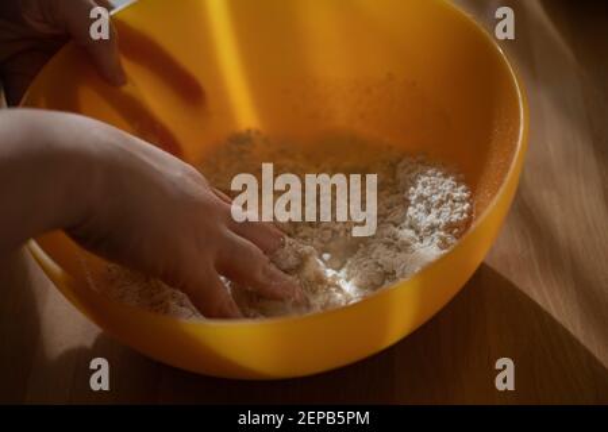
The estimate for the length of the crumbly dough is 23.0 centimetres.
